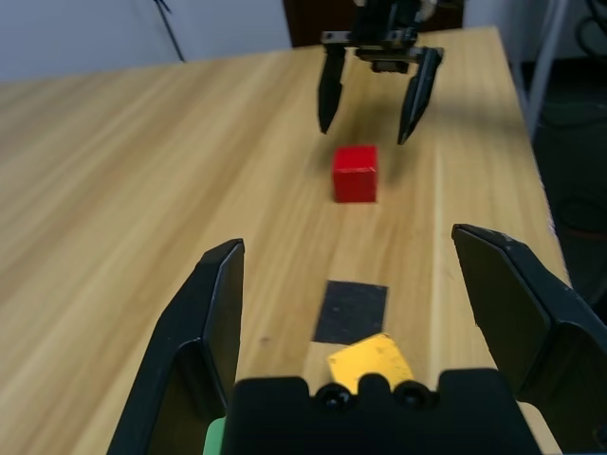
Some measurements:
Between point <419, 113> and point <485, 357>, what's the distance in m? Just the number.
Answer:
0.196
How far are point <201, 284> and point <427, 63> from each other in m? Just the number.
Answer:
0.293
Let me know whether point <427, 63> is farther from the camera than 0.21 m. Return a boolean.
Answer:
True
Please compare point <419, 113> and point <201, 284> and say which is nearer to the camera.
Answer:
point <201, 284>
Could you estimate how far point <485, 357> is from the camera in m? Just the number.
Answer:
0.226
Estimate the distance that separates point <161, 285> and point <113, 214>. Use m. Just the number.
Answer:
0.143
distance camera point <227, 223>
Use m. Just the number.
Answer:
0.368
